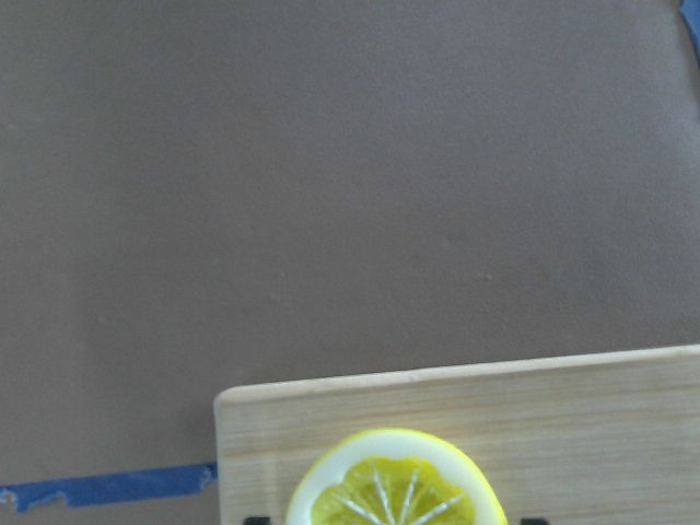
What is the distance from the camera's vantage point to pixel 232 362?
7.21 inches

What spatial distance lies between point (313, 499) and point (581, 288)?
112 mm

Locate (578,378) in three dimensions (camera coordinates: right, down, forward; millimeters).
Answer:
(69, 36, 155)

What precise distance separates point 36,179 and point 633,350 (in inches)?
9.07

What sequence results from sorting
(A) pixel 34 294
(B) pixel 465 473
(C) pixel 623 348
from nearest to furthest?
(B) pixel 465 473, (C) pixel 623 348, (A) pixel 34 294

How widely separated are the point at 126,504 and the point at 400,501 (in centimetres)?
10.5

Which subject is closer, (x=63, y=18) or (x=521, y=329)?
(x=521, y=329)

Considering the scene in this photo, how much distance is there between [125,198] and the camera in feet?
0.639

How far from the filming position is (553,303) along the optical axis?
0.577 feet

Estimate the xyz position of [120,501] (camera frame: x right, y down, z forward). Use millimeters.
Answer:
(-82, 86, 179)

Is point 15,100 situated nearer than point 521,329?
No

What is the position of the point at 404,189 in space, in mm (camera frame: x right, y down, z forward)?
(19, -26, 186)

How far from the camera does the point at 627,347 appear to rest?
0.172 m

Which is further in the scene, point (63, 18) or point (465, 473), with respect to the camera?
point (63, 18)

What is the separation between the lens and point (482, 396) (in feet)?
0.514

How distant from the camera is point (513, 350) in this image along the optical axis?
0.175 metres

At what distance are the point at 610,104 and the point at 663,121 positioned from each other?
1.9 centimetres

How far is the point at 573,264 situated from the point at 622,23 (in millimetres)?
92

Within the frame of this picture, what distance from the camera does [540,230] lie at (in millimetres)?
180

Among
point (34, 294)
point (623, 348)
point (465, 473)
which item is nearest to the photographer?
point (465, 473)

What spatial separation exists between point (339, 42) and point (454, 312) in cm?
11.2

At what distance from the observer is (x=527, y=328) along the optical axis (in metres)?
0.175

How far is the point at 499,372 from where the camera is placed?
158mm
